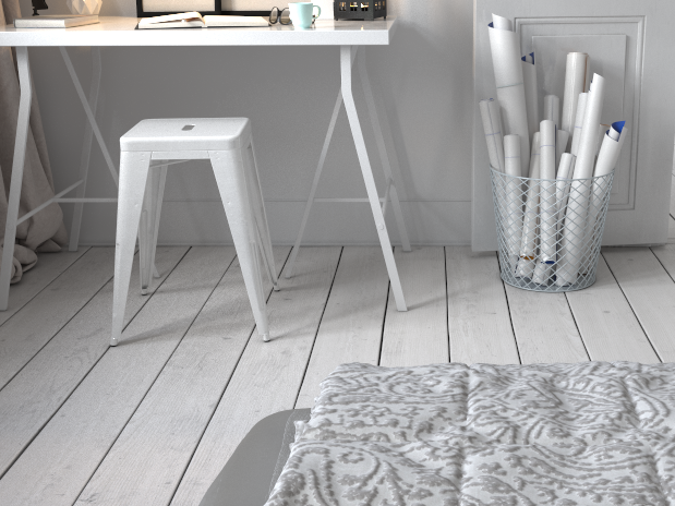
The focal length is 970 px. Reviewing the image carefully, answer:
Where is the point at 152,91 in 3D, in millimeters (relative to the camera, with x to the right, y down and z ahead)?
(-610, -536, 3244)

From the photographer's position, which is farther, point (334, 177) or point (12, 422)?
point (334, 177)

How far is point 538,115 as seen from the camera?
2942 millimetres

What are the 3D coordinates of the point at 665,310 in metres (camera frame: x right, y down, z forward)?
(0.92, 0.16, 2.65)

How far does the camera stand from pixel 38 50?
128 inches

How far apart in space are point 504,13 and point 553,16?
0.16 meters

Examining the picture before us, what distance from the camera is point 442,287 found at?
9.49ft

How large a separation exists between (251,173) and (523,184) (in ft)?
2.69

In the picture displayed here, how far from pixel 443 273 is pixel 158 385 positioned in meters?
1.07

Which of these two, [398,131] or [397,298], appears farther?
[398,131]

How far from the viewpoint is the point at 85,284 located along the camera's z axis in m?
3.02

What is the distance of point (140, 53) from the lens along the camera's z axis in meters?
3.21

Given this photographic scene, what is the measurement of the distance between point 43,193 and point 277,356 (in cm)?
117

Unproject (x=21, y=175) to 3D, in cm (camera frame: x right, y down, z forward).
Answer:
(-85, -21, 270)

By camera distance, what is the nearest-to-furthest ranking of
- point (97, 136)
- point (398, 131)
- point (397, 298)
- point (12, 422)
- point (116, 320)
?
point (12, 422) < point (116, 320) < point (397, 298) < point (97, 136) < point (398, 131)

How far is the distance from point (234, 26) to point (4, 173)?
970 millimetres

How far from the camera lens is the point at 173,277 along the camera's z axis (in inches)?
120

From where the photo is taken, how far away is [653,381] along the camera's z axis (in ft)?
2.79

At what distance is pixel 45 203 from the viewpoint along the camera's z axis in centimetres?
297

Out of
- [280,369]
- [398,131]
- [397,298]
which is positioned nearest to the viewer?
[280,369]

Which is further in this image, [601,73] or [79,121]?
[79,121]

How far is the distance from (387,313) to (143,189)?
2.44 feet

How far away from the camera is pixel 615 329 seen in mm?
2527
